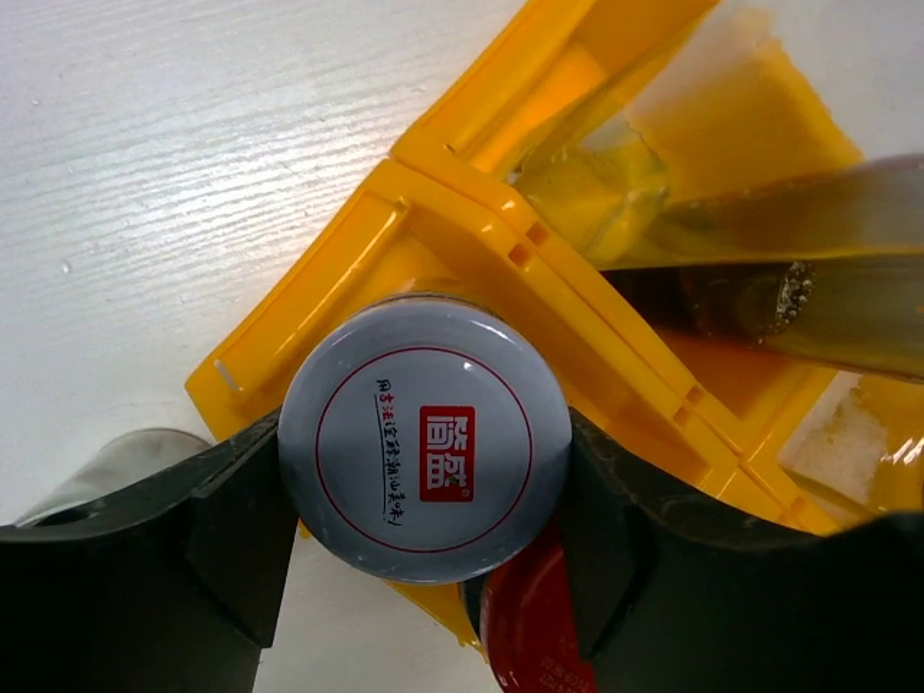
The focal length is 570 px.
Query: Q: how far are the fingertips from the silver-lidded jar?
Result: 3.4 cm
